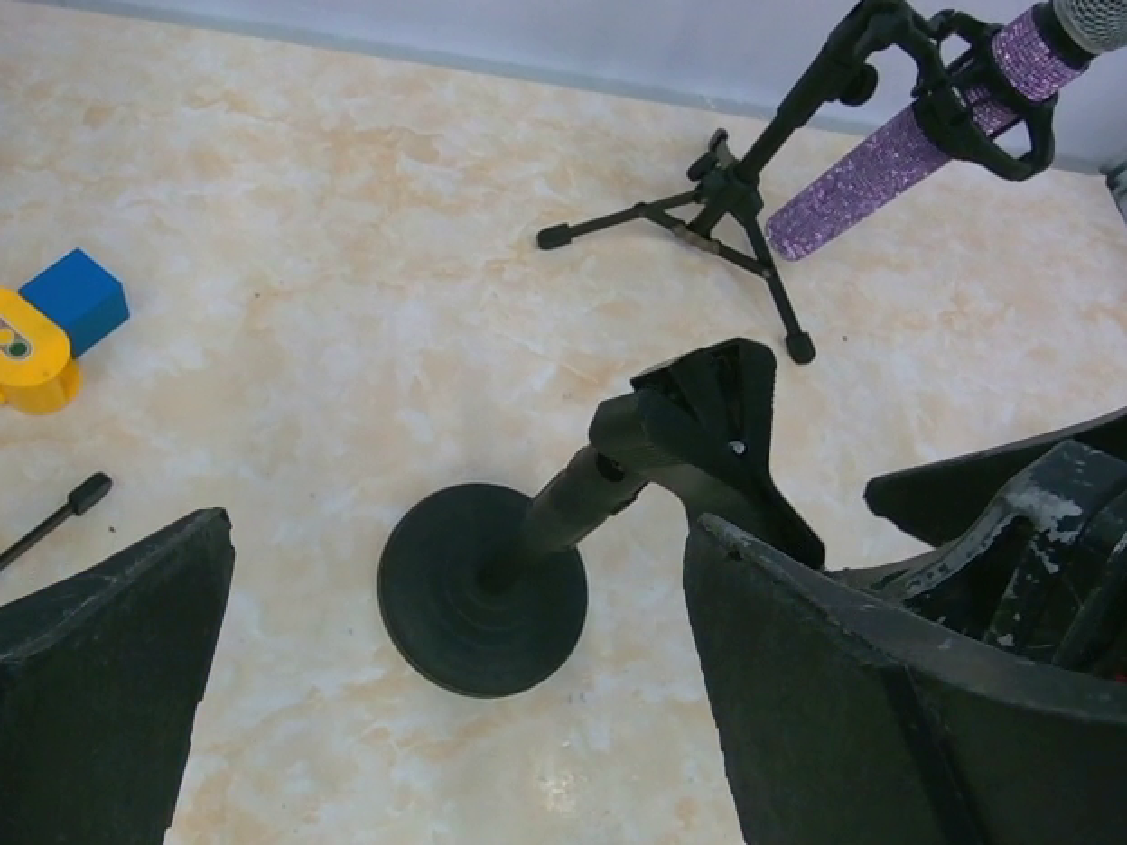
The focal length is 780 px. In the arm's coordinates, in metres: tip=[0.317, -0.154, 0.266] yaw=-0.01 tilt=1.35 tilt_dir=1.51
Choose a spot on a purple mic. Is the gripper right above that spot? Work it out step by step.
Purple mic: at (1046, 46)
Going straight down, the gripper lands at: (322, 713)
Error right in the image ≈ 0.296 m
Error up in the image ≈ 0.280 m
Image right, in the arm's axes = (cos(yaw), sin(yaw)) = (cos(-0.01), sin(-0.01)) = (1.000, -0.010)
Image up, in the arm's axes = (-sin(yaw), cos(yaw)) = (0.010, 1.000)
Move = error right * image right + error up * image up = 0.296 * (1.000, -0.010) + 0.280 * (0.010, 1.000) = (0.299, 0.277) m
Goal = tip + move = (0.317, -0.154) + (0.299, 0.277) = (0.616, 0.123) m
Length of the move = sqrt(0.299^2 + 0.277^2) = 0.408 m
Lined up (within 0.02 m)? 0.408 >= 0.02, so no
